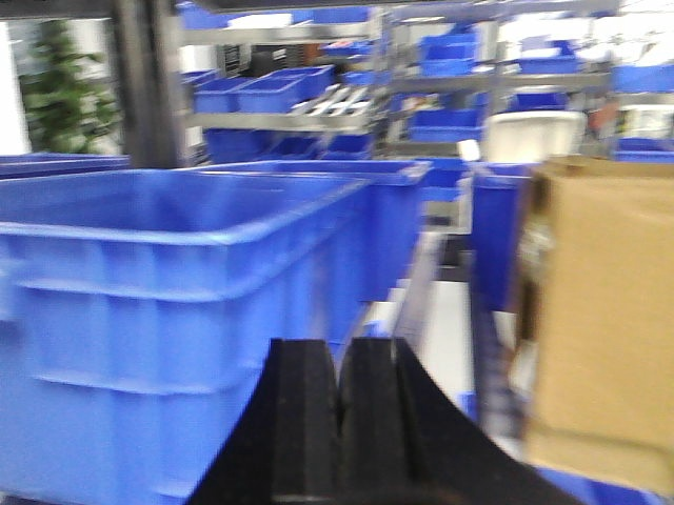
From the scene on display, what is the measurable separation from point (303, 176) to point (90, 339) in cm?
41.7

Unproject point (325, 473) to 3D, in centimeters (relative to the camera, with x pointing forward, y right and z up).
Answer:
(7.7, -0.1, -3.5)

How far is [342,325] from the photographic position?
21.92 inches

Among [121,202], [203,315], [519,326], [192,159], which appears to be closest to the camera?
[203,315]

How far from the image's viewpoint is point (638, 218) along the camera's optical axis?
0.962 feet

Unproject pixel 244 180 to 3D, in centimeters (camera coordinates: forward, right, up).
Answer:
(65.9, -11.2, 7.2)

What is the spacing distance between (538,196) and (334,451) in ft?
0.932

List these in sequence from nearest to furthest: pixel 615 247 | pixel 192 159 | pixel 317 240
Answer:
pixel 615 247 < pixel 317 240 < pixel 192 159

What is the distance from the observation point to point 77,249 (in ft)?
0.799

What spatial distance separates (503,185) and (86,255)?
499 mm

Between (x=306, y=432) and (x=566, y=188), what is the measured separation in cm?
26.7

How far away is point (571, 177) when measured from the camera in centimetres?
30.8

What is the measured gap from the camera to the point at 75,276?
248 millimetres

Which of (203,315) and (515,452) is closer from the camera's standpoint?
(203,315)

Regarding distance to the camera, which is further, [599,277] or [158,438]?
[599,277]

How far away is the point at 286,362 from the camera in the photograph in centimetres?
10.5

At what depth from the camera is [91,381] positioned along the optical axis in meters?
0.259

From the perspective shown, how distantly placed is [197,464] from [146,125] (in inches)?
33.99

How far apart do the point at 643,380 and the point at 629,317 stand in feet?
0.128

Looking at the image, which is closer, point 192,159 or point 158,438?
point 158,438

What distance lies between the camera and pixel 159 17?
3.159 ft

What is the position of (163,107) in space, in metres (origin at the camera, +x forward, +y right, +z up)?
(1.006, -0.326, 0.249)

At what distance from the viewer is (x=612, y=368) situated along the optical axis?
1.018 feet
